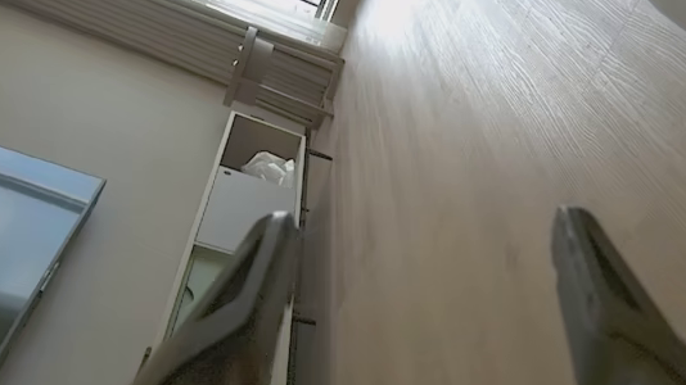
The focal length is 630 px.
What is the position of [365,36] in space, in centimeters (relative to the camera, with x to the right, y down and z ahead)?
(11.2, -75.9, 306.3)

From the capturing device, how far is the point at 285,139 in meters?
2.838

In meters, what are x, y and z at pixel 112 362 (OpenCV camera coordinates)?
(-0.680, 0.504, 2.062)

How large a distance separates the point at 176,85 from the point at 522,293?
2.899 m

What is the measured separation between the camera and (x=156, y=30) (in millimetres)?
3565

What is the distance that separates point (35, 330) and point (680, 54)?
1.953 metres

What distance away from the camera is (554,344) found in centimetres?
90.7

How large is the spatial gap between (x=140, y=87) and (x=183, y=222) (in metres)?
1.092

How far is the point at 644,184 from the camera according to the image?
0.796m

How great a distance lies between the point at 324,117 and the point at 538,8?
87.27 inches

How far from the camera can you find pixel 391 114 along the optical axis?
218.1 centimetres

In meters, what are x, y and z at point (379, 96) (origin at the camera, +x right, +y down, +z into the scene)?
(0.143, -0.364, 2.420)

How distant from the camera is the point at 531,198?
108.1cm

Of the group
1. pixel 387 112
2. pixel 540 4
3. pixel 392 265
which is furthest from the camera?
pixel 387 112

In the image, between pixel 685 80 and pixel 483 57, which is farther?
pixel 483 57

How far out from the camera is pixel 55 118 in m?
2.963

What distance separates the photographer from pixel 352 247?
2138mm

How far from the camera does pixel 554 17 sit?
1189 mm

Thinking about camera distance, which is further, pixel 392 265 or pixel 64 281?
pixel 64 281

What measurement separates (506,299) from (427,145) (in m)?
0.704

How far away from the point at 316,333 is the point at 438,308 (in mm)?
961

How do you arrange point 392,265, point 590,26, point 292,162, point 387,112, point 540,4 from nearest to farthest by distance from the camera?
1. point 590,26
2. point 540,4
3. point 392,265
4. point 387,112
5. point 292,162

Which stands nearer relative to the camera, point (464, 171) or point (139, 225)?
point (464, 171)
